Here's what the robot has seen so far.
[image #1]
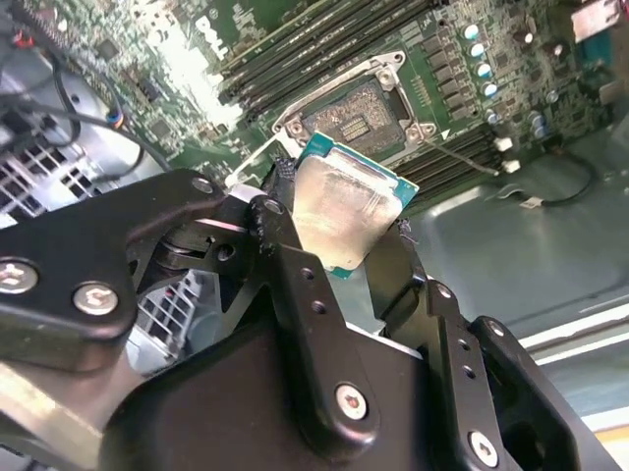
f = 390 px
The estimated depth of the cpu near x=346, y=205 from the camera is 14 cm.
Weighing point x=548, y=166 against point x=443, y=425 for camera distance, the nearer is point x=443, y=425.
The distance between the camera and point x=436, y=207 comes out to 32 cm.
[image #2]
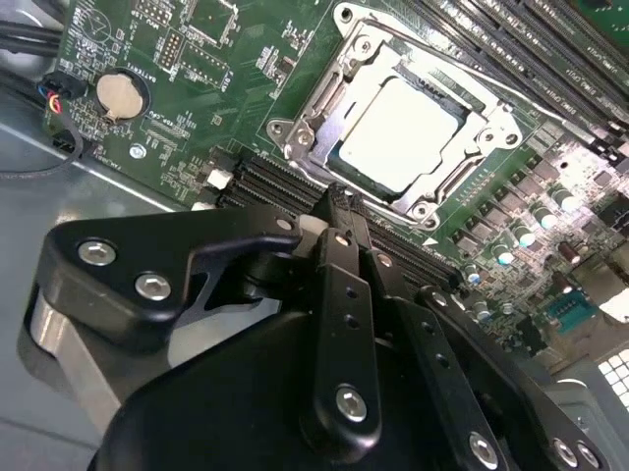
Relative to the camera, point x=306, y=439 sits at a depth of 6 cm.
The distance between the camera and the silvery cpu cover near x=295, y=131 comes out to 18 cm.
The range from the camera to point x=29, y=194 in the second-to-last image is 26 cm.
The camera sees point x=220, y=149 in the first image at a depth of 29 cm.
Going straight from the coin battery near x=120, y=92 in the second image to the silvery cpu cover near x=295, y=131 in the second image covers 8 cm.
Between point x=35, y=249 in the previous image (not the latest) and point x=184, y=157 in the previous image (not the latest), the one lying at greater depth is point x=184, y=157 in the previous image (not the latest).
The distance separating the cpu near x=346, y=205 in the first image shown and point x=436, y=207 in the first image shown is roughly 19 cm.
